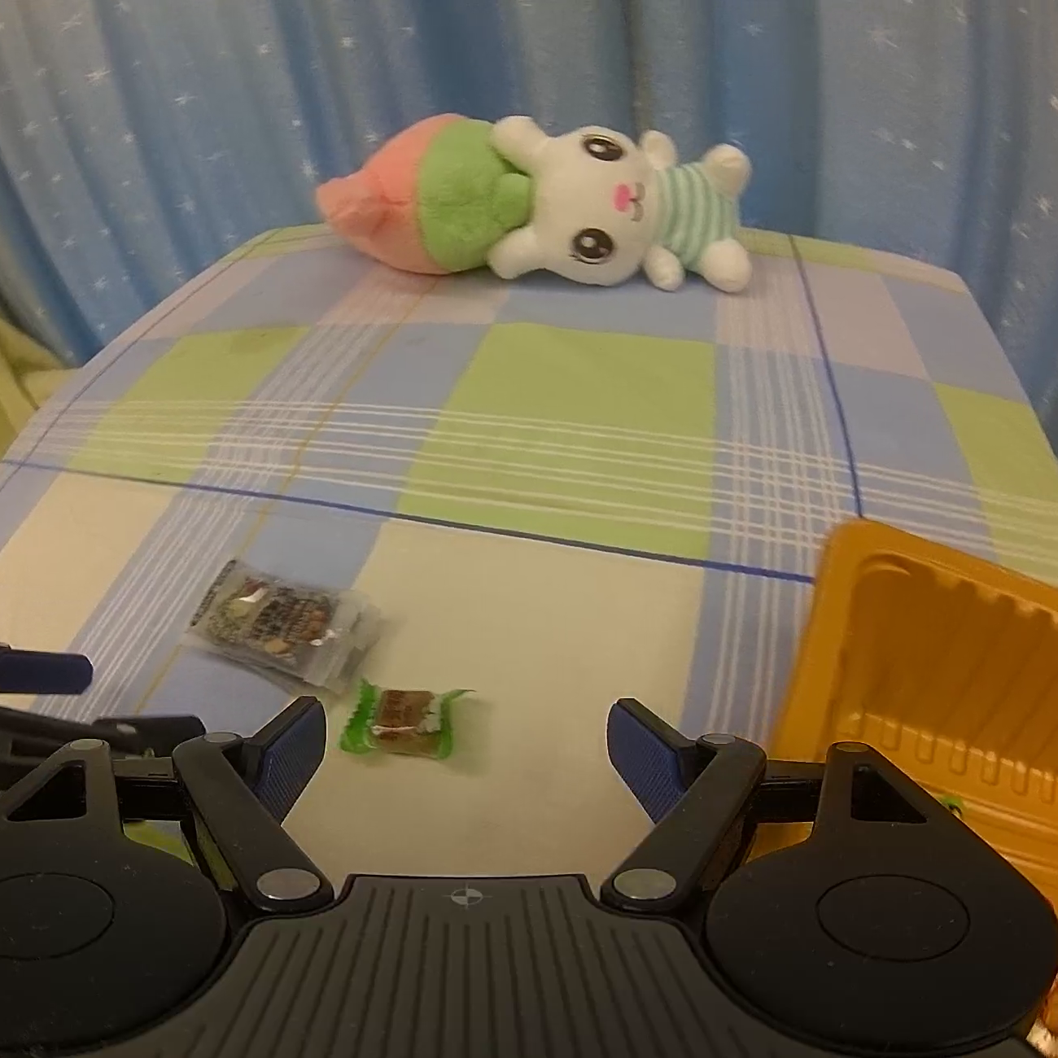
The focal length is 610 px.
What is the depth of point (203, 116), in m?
0.60
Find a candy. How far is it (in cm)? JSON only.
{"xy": [406, 720], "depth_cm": 20.7}
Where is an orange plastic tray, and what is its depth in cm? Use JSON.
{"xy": [955, 651], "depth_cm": 14.9}
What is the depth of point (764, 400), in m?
0.30
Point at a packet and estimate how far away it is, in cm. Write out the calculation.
Pixel: (284, 627)
Edge pixels: (270, 670), (300, 583)
Size in pixels = √((300 − 270)² + (670 − 583)²) = 92 px
True size ≈ 3.8 cm
Distance from the camera = focal length × true size / size in pixels = 610 × 3.8 / 92 = 25.2 cm
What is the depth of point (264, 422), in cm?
36.5
